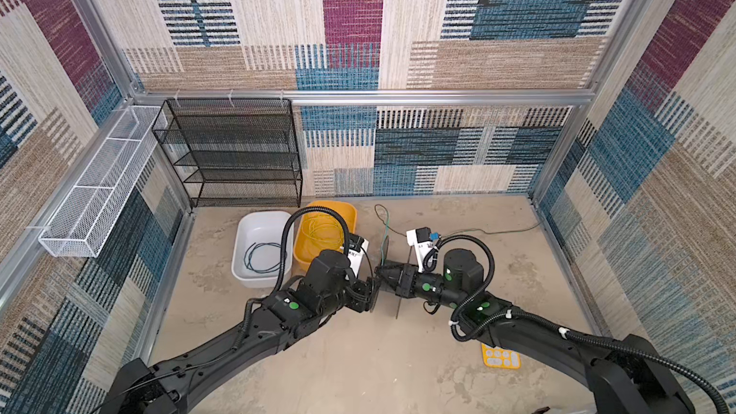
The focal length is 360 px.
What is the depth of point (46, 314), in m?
0.68
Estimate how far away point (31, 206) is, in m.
0.66
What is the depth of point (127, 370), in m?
0.43
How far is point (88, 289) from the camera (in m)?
0.79
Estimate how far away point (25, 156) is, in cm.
64.3
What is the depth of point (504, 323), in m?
0.60
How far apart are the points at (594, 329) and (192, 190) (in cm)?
127.9
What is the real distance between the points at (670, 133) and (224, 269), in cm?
111.4
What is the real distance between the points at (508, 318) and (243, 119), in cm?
85.7
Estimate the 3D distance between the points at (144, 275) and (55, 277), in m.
0.30
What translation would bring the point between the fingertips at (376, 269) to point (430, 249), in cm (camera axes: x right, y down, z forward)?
10.6, -4.6, -5.7
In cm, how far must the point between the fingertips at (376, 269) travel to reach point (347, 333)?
23.2
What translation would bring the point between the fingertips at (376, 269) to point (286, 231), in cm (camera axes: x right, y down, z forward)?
-17.0, -8.3, -15.9
